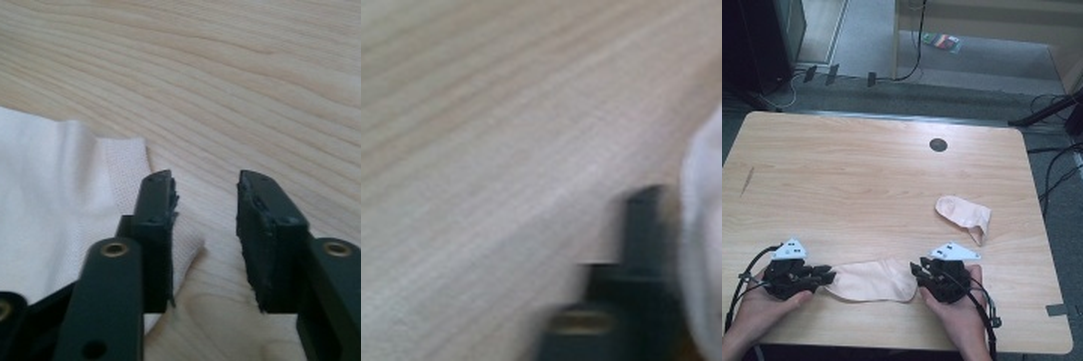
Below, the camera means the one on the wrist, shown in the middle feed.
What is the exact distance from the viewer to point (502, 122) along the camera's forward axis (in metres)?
0.12

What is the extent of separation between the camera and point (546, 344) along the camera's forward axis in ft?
0.22

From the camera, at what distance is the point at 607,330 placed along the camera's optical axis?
67 millimetres

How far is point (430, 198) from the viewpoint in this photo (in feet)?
0.37

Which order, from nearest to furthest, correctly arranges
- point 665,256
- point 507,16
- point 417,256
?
point 665,256 → point 417,256 → point 507,16

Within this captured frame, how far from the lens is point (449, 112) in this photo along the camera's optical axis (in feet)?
0.41

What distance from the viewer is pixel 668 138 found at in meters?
0.13

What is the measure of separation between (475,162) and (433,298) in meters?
0.03

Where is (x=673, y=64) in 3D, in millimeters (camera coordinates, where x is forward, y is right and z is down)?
(138, 32, -28)

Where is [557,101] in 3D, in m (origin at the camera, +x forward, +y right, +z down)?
(0.128, 0.004, -0.017)

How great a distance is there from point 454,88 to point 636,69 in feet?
0.14

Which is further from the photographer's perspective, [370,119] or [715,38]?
[715,38]

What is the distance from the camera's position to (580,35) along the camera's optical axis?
0.454ft

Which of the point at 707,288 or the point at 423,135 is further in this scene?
the point at 423,135

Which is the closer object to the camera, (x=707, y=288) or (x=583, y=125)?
(x=707, y=288)

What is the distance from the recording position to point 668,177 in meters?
0.12

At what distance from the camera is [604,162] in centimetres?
12.2

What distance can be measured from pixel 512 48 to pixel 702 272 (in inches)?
2.70

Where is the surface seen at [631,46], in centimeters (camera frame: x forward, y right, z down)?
(13.9, 2.2, -3.2)

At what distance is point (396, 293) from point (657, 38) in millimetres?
86

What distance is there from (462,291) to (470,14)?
6.5 cm

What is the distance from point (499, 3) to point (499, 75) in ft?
0.07

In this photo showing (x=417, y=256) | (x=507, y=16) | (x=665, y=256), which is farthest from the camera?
(x=507, y=16)
